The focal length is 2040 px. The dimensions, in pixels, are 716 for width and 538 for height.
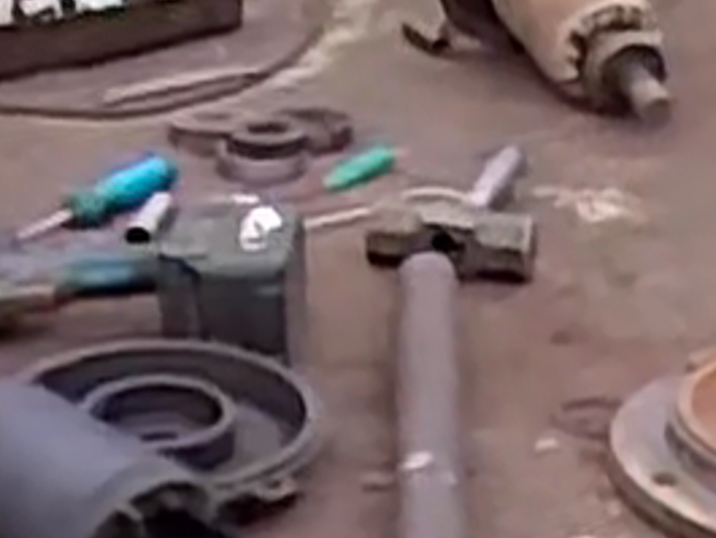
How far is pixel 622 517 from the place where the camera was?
3.669 feet

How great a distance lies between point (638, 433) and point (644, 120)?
0.535m

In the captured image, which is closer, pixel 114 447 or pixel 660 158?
pixel 114 447

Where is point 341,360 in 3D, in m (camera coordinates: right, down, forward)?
(-0.009, 0.057, 1.277)

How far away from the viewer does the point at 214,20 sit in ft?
6.248

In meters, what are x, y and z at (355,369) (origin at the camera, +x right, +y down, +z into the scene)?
(-0.001, 0.062, 1.278)

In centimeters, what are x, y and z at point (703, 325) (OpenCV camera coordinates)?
(22.8, 3.8, 134.0)

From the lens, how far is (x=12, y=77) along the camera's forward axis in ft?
5.830

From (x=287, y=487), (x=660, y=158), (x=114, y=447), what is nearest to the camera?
(x=114, y=447)

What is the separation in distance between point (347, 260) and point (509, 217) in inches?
4.59

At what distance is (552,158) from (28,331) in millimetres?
473

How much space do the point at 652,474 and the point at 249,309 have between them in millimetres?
279

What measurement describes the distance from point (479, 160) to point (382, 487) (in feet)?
1.693

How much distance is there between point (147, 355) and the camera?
1.223 metres

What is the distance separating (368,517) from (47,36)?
0.805m

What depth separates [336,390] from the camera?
125.4 centimetres

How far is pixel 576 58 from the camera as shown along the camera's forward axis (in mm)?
1695

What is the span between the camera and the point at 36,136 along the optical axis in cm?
173.2

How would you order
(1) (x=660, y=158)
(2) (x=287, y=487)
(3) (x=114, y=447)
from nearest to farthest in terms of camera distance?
(3) (x=114, y=447) → (2) (x=287, y=487) → (1) (x=660, y=158)

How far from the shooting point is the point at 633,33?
1694mm

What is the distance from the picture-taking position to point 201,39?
1876mm
